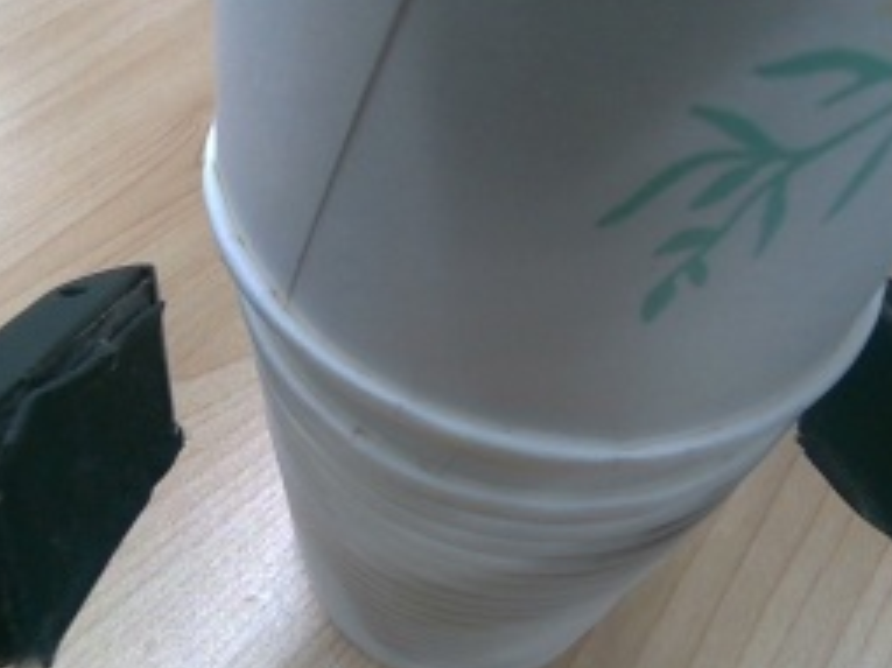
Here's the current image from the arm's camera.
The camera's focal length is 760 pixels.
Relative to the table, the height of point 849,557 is 0 mm.
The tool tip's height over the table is 71 mm.
